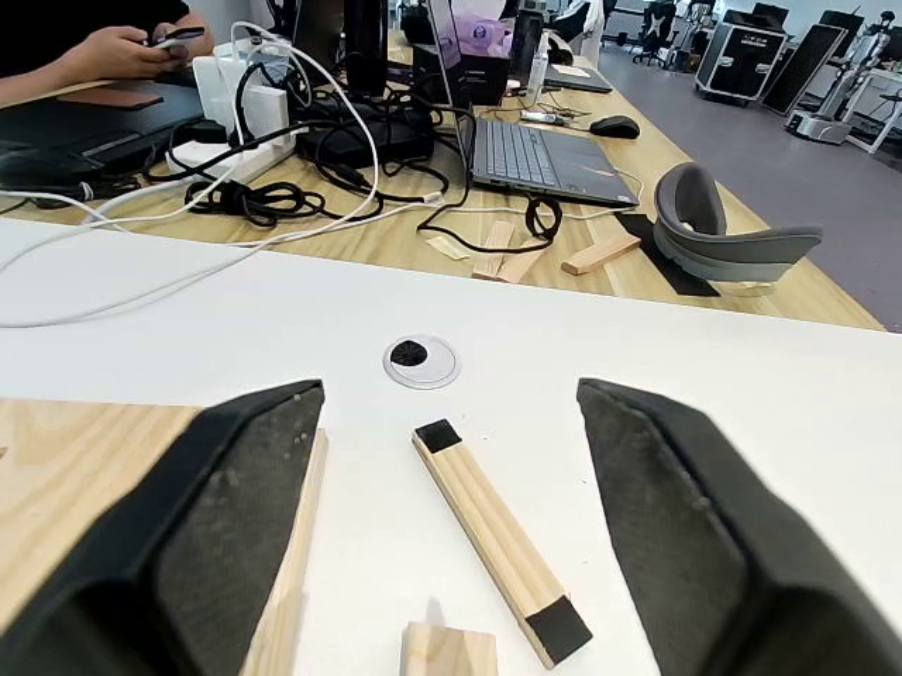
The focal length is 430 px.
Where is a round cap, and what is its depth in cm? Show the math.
Pixel: (420, 361)
Edges: (384, 361), (460, 361)
Apparent span = 460 - 384 = 76 px
True span ≈ 5.5 cm
Distance from the camera = focal length · true span / apparent span = 430 · 5.5 / 76 = 31.1 cm
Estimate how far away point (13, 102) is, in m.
0.690
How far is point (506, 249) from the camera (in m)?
0.442
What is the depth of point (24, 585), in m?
0.158
